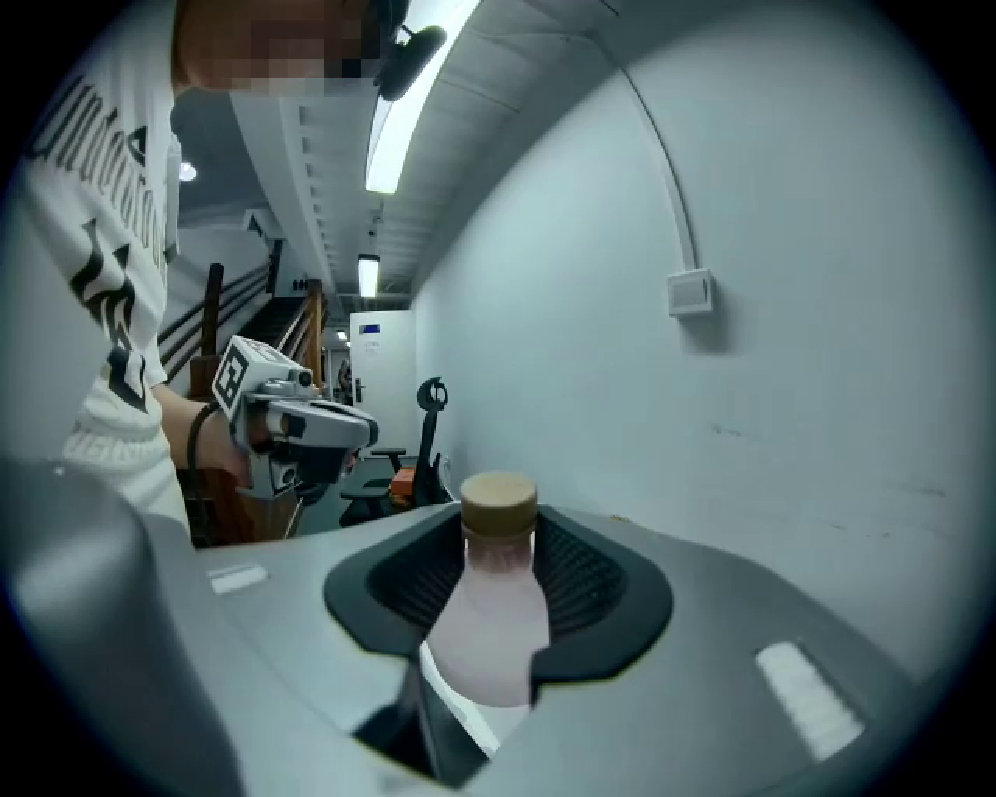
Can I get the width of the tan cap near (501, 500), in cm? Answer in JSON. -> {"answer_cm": 3.1}
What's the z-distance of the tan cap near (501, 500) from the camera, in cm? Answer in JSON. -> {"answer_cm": 9.1}
